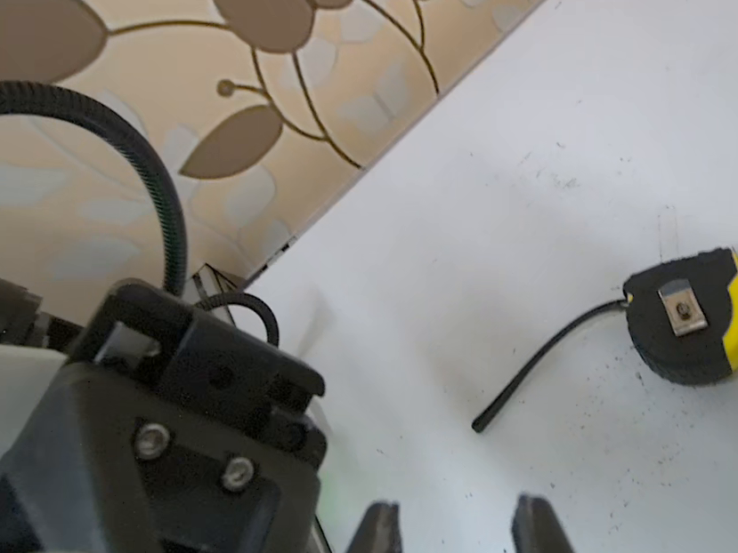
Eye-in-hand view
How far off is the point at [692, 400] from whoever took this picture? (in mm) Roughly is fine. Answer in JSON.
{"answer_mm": 340}
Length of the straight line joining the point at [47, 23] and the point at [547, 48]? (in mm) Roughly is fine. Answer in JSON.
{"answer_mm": 445}
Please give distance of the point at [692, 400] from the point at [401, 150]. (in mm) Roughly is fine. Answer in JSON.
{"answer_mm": 366}
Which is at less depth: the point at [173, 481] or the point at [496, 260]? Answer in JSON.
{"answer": "point at [173, 481]"}
